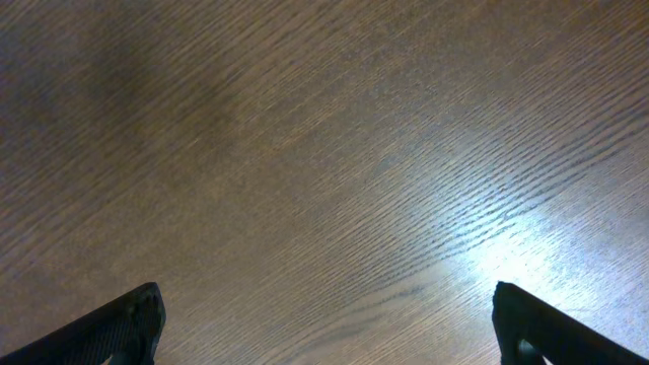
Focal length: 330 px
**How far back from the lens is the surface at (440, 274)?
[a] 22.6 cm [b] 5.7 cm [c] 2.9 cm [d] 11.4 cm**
[a]

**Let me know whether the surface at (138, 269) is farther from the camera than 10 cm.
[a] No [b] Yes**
[b]

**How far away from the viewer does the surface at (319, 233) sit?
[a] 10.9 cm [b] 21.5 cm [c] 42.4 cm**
[b]

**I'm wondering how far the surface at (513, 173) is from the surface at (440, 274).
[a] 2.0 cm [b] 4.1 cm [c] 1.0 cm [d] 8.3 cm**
[d]

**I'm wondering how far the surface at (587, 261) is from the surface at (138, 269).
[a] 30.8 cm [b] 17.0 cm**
[a]

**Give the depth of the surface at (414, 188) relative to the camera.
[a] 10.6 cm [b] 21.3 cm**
[b]

